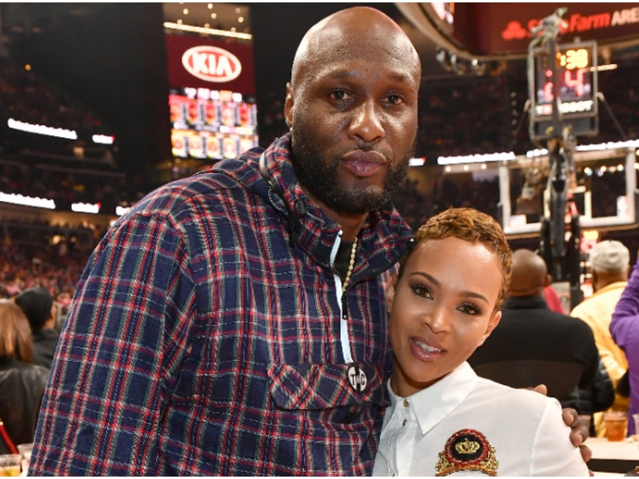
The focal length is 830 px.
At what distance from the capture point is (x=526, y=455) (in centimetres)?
164

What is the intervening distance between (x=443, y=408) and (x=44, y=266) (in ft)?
60.0

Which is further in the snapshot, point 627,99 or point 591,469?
point 627,99

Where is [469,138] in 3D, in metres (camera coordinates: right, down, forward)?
(3.95, -2.67, 21.72)

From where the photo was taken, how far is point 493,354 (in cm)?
385

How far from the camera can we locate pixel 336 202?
1.58 m

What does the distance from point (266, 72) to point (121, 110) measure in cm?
396

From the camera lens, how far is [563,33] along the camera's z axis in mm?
9010

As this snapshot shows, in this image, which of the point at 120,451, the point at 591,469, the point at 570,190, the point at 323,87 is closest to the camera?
the point at 120,451

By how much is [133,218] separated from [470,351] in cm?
80

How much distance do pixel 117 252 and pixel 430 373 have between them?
72 cm

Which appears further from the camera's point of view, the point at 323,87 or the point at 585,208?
the point at 585,208

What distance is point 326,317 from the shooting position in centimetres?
154

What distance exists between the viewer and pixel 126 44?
21.0 meters

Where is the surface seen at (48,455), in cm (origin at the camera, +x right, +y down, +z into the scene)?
(-42, 33, 128)

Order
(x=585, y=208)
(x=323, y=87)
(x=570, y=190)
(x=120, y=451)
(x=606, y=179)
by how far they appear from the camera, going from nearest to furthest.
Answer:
(x=120, y=451)
(x=323, y=87)
(x=570, y=190)
(x=585, y=208)
(x=606, y=179)

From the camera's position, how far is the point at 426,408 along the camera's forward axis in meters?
1.73

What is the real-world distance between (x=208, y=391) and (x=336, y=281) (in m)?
0.35

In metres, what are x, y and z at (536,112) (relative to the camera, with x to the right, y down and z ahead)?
(2.16, -1.26, 8.21)

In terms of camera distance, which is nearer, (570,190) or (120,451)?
(120,451)

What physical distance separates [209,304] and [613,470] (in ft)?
8.40

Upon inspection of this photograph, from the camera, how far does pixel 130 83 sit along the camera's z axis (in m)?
21.2

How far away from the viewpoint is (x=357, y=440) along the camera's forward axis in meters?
1.54
